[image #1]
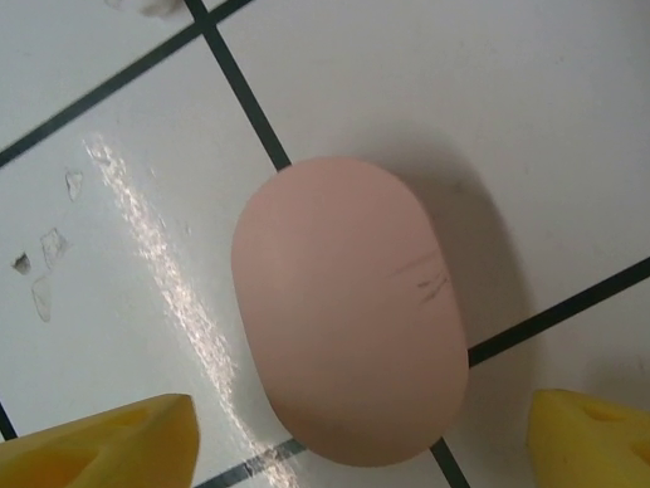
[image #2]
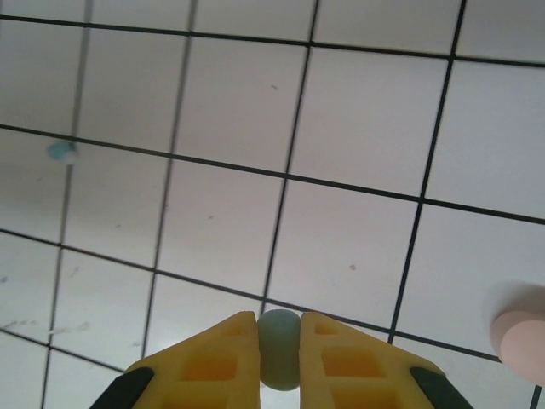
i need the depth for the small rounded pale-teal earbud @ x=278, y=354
about 83 mm
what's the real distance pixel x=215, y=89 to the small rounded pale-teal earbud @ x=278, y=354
about 233 mm
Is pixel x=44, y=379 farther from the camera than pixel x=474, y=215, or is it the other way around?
pixel x=44, y=379
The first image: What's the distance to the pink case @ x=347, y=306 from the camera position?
about 94 mm
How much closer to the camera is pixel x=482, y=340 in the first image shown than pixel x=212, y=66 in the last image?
158 mm
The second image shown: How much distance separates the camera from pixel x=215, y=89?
about 269 mm
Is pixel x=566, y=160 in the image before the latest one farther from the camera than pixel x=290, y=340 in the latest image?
yes
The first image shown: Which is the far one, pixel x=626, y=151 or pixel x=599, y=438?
pixel x=626, y=151
